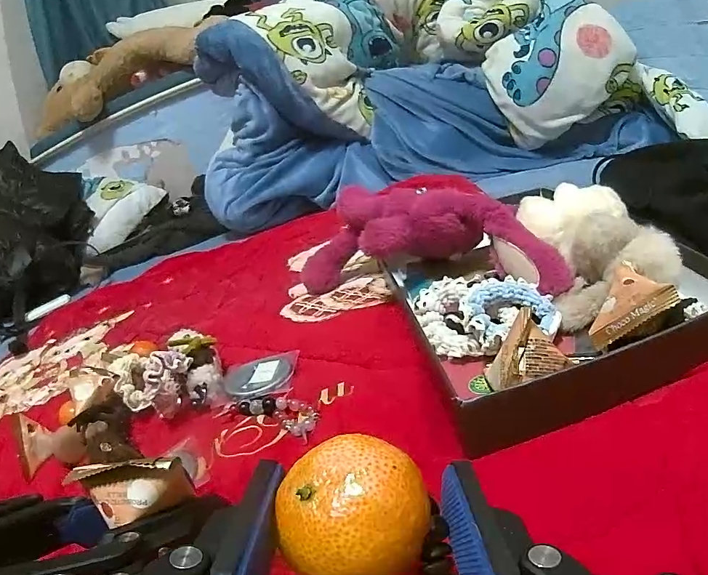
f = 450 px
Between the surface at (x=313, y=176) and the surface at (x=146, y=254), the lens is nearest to the surface at (x=313, y=176).
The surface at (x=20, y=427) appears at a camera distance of 297 mm.
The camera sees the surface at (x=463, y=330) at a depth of 293 mm.
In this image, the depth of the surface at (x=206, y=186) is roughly 1022 mm.
